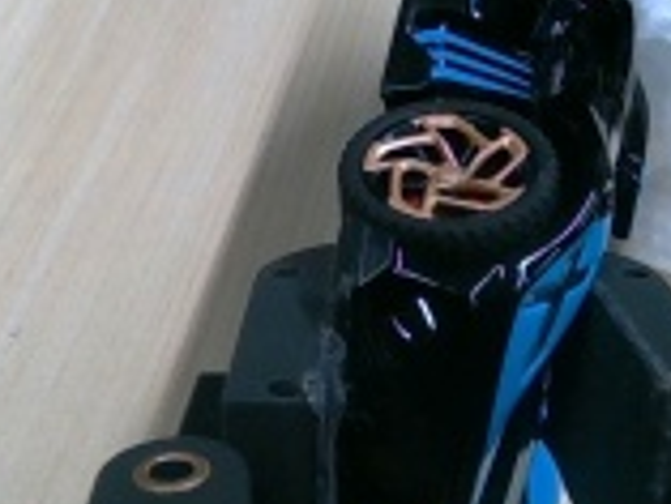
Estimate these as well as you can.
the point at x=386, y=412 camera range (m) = 0.082
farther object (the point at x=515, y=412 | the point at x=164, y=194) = point at x=164, y=194
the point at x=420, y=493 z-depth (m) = 0.084
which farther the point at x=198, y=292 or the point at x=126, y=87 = point at x=126, y=87
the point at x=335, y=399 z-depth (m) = 0.078
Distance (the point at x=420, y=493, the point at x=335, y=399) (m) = 0.014
